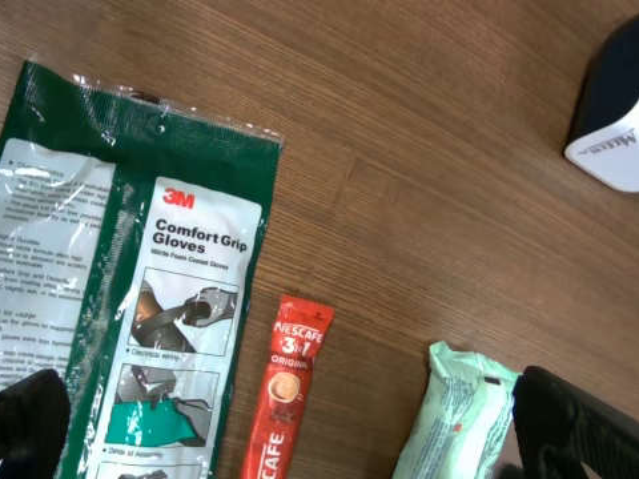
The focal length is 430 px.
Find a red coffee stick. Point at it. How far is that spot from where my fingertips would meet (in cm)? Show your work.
Where the fingertips would meet: pixel (290, 393), depth ≈ 9.5 cm
Red coffee stick: pixel (300, 327), depth ≈ 24.6 cm
Ahead = object depth - fingertip depth = 24.6 - 9.5 = 15.1 cm
Right of the fingertips ≈ 0.4 cm
Down from the fingertips ≈ 1.6 cm
Total distance = sqrt(ahead^2 + right^2 + down^2) = sqrt(15.1^2 + 0.4^2 + 1.6^2) = 15.2 cm
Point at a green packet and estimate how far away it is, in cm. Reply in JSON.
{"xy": [123, 214], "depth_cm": 21.2}
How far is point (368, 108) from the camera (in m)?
0.279
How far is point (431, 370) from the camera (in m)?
0.274
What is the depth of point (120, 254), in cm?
21.0
